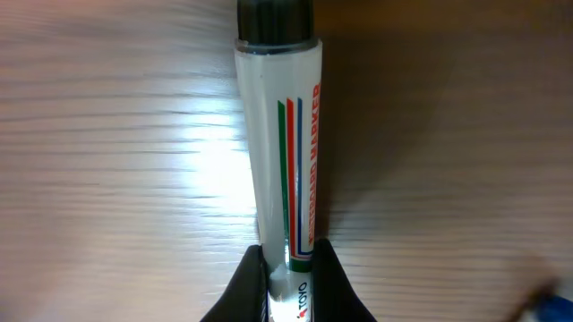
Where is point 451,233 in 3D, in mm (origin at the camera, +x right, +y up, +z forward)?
(57, -25, 97)

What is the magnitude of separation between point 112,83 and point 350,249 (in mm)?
94

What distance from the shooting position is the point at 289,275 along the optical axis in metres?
0.08

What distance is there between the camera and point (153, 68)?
0.08 m

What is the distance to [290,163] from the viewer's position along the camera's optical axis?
0.07 metres

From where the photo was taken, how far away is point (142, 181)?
9.8 cm

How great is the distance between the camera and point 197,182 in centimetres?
9.6

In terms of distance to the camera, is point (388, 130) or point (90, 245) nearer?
point (388, 130)

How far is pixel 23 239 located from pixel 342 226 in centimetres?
13.3

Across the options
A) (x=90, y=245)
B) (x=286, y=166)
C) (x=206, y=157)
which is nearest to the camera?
(x=286, y=166)

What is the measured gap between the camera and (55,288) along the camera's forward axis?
0.462 feet

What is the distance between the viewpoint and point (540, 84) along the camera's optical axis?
6.9cm

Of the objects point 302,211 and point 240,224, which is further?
point 240,224

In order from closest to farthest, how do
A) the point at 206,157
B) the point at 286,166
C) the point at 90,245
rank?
the point at 286,166, the point at 206,157, the point at 90,245

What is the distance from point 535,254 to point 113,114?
0.474 ft

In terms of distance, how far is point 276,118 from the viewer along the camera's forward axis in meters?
0.06

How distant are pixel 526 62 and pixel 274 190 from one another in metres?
0.07

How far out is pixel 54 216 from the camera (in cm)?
11.2

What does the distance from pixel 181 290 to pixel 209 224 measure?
0.05 meters

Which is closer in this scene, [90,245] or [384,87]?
[384,87]

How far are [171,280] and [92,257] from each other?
35 mm

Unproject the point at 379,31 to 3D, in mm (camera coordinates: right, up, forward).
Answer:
(22, 30, 67)

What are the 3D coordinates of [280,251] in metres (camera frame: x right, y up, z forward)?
(-0.001, -0.026, 0.081)
